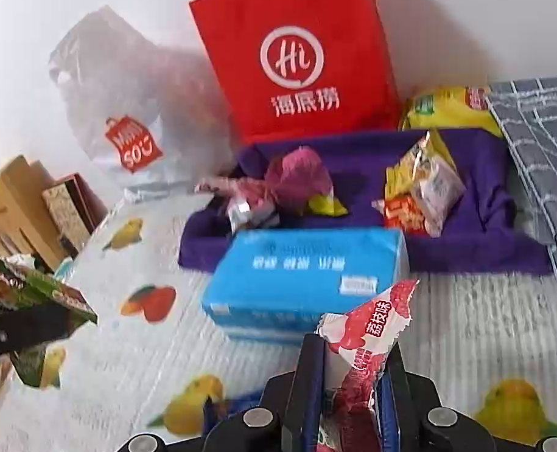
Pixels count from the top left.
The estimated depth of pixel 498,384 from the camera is 211 millimetres.
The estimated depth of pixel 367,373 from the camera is 100 millimetres.
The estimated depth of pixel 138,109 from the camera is 493 millimetres.
